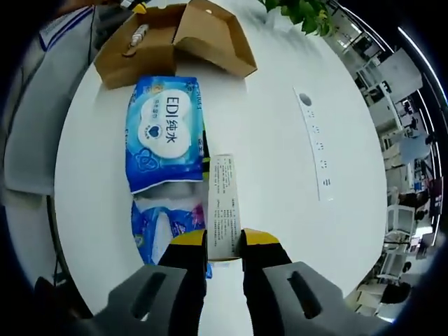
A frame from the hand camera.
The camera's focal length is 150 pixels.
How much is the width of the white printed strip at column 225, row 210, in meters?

0.026 m or so.

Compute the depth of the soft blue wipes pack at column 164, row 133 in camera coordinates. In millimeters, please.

Roughly 180 mm.

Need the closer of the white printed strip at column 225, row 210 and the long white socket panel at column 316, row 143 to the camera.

Should be the white printed strip.

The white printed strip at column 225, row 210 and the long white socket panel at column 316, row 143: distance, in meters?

Best guess: 0.276 m.

